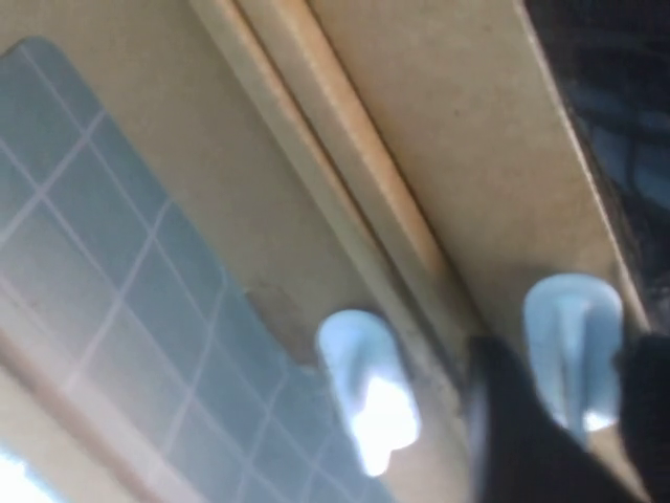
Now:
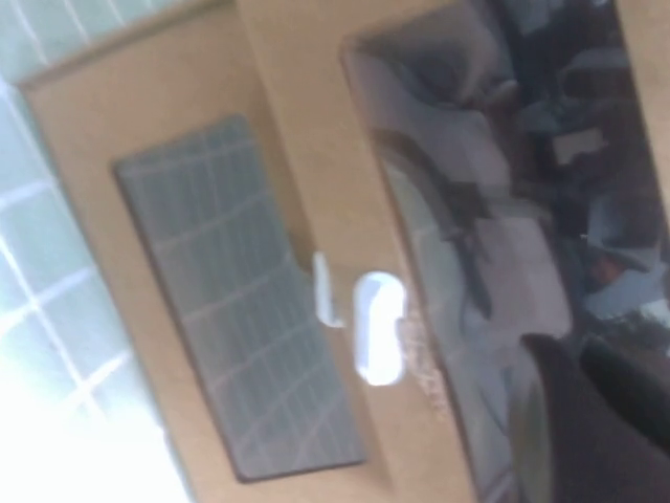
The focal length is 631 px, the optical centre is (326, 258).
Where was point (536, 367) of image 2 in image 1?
on the gripper
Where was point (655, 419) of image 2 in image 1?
on the gripper
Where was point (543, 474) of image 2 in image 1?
on the gripper
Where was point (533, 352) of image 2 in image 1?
on the gripper
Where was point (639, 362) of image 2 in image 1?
on the gripper
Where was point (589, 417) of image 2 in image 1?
on the gripper
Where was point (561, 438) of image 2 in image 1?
on the gripper
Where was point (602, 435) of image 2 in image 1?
on the gripper
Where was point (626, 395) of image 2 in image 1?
on the gripper
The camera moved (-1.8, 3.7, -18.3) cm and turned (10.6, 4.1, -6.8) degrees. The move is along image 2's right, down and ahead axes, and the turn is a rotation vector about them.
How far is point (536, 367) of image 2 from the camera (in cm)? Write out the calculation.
In image 1: it moves with the camera, so can't triangulate
Depth by eye ≈ 10.4 cm
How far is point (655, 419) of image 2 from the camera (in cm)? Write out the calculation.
In image 1: it moves with the camera, so can't triangulate
Depth by eye ≈ 9.1 cm
